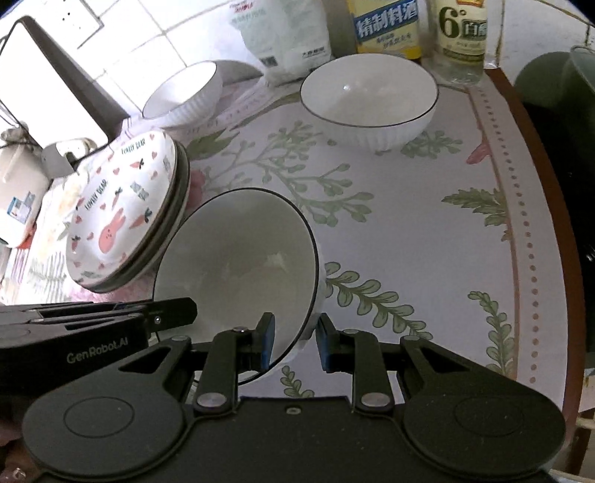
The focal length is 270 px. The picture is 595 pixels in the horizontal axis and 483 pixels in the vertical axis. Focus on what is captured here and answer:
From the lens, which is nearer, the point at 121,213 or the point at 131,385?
the point at 131,385

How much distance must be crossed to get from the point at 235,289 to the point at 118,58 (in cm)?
44.7

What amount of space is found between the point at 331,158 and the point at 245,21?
0.672 feet

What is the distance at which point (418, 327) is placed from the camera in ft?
0.577

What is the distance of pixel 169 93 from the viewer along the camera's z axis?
32.9 centimetres

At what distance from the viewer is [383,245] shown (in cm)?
20.5

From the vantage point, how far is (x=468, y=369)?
0.064 meters

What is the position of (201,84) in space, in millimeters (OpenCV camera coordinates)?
(-132, -246, 323)

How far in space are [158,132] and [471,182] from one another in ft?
1.106

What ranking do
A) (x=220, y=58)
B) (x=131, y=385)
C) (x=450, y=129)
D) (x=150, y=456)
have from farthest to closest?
(x=220, y=58), (x=450, y=129), (x=131, y=385), (x=150, y=456)

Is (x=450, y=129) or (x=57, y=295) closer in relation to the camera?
(x=450, y=129)

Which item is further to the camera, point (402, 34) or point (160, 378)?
point (402, 34)

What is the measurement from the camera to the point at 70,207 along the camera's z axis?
0.410 meters

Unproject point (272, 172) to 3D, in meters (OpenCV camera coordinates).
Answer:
(-0.021, -0.083, 0.262)

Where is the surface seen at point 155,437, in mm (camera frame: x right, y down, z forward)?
(-27, 35, 41)

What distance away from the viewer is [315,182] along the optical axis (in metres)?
0.244

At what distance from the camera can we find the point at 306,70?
0.923ft

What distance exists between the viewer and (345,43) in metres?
0.273

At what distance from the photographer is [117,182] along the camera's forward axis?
313 millimetres

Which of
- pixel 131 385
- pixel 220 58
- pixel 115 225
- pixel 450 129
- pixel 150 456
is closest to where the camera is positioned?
pixel 150 456

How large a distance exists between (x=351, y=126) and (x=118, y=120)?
50.9cm

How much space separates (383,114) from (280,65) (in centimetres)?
14.5

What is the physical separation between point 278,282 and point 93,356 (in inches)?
4.48
